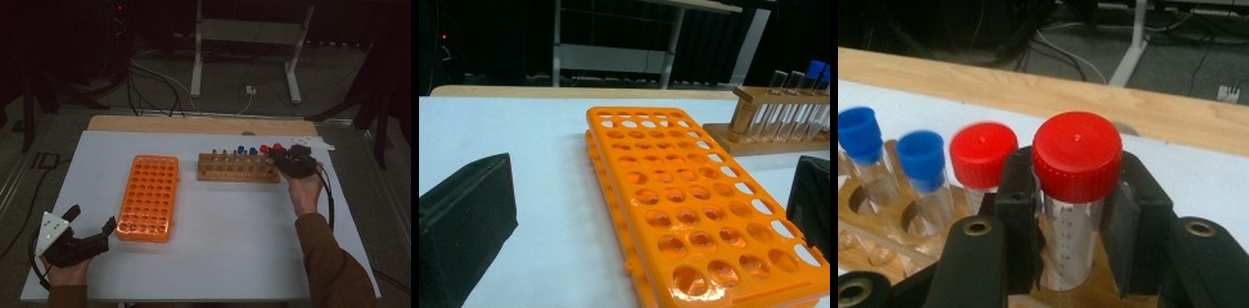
the red cap at (983, 154) / the spot at (1221, 95) distance - 146.8 cm
the red cap at (983, 154) depth beyond the spot at (1008, 203) - 2.7 cm
the end red-capped tube at (1077, 154) z-depth - 7.4 cm
sensor-to-spot at (1221, 95) distance - 135.4 cm
distance to the spot at (1084, 50) minus distance to the spot at (1084, 212) - 163.2 cm
3D distance between the spot at (1075, 61) and the end red-capped tube at (1077, 154) - 164.1 cm
